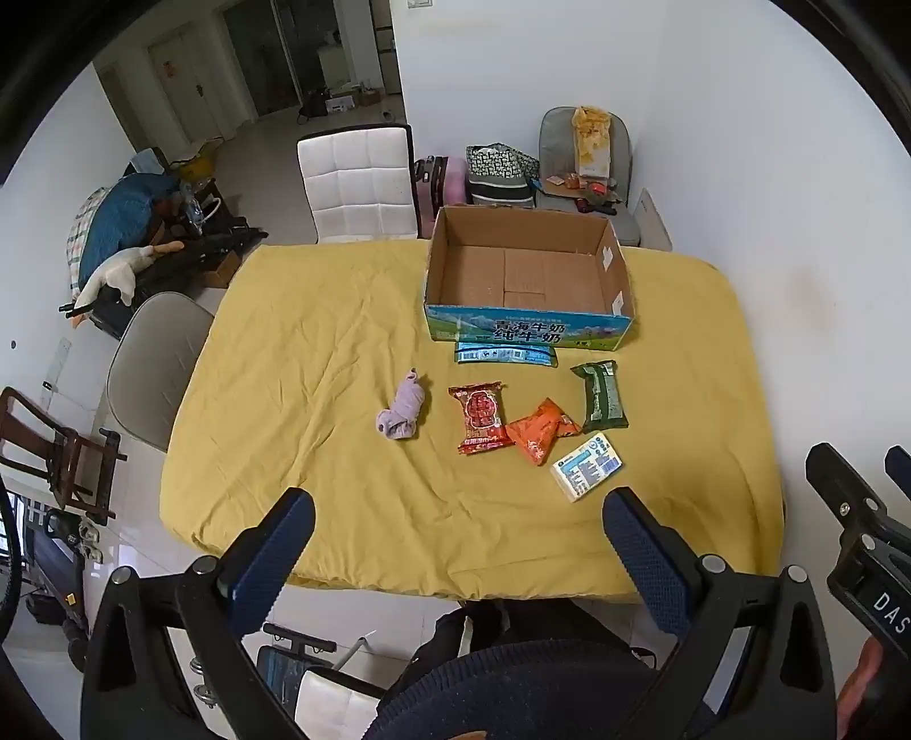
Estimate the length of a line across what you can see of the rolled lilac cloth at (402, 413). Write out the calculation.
Actual size ~ 9.5 cm
Endpoints: (386, 437), (422, 387)
Size in the image = sqrt((422 - 386)**2 + (437 - 387)**2) = 62 px
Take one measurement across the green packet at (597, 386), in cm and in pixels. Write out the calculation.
Actual size ~ 10.9 cm
Endpoints: (593, 362), (606, 429)
Size in the image = sqrt((606 - 593)**2 + (429 - 362)**2) = 68 px
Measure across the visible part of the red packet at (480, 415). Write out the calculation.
Actual size ~ 10.5 cm
Endpoints: (475, 385), (486, 451)
Size in the image = sqrt((486 - 475)**2 + (451 - 385)**2) = 67 px
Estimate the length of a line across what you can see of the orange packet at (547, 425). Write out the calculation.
Actual size ~ 8.6 cm
Endpoints: (520, 449), (564, 411)
Size in the image = sqrt((564 - 520)**2 + (449 - 411)**2) = 58 px
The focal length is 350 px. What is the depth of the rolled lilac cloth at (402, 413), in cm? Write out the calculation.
Distance = focal length * actual size / size in the image = 350 * 9.5 / 62 = 53.6 cm
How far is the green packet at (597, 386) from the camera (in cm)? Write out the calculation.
Distance = focal length * actual size / size in the image = 350 * 10.9 / 68 = 56.1 cm
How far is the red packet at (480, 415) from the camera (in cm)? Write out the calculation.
Distance = focal length * actual size / size in the image = 350 * 10.5 / 67 = 54.9 cm
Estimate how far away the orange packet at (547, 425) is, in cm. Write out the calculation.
Distance = focal length * actual size / size in the image = 350 * 8.6 / 58 = 51.9 cm
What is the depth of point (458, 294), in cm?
64.8
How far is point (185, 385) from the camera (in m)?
0.699
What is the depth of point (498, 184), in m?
1.139
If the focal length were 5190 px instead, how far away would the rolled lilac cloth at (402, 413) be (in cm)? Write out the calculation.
Distance = focal length * actual size / size in the image = 5190 * 9.5 / 62 = 795.2 cm
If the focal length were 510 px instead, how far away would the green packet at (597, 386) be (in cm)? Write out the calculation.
Distance = focal length * actual size / size in the image = 510 * 10.9 / 68 = 81.8 cm
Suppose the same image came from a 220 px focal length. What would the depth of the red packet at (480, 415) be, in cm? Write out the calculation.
Distance = focal length * actual size / size in the image = 220 * 10.5 / 67 = 34.5 cm
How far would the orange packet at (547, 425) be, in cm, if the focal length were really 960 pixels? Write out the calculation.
Distance = focal length * actual size / size in the image = 960 * 8.6 / 58 = 142.3 cm
